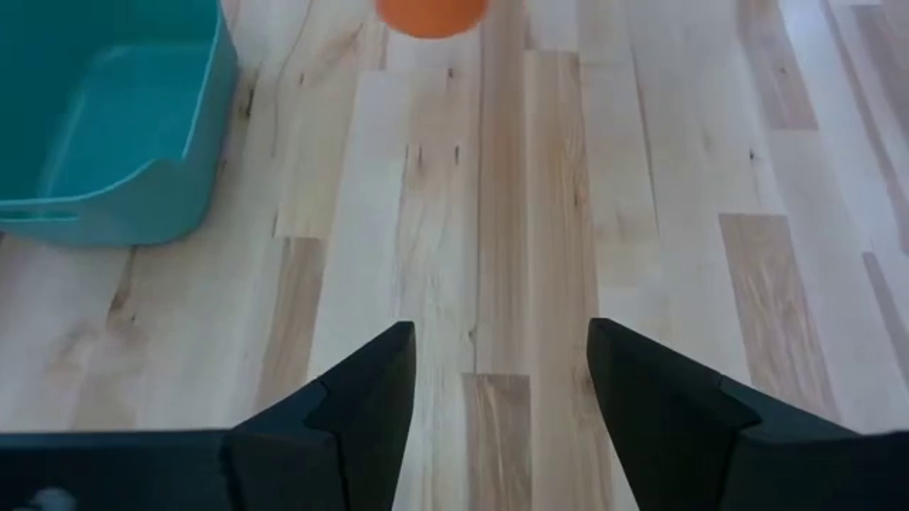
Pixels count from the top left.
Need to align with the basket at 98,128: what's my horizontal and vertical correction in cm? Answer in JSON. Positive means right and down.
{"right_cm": -27.9, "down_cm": -3.3}

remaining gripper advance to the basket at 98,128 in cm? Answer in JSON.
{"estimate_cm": 25.5}

